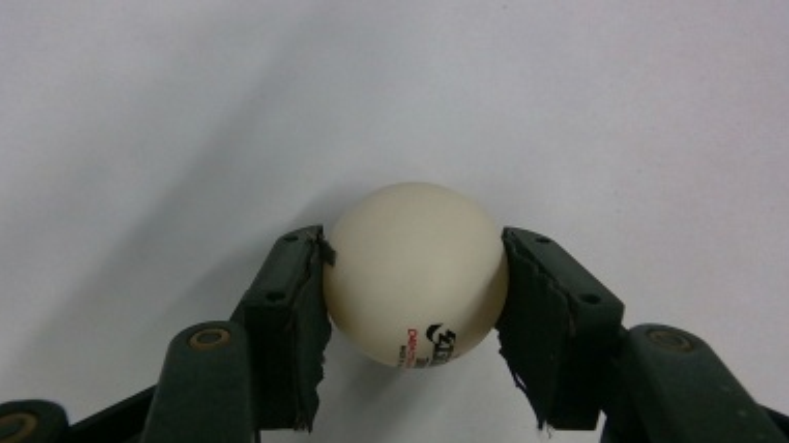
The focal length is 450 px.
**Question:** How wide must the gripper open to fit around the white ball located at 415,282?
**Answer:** 0.033 m.

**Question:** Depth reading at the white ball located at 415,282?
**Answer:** 0.073 m.

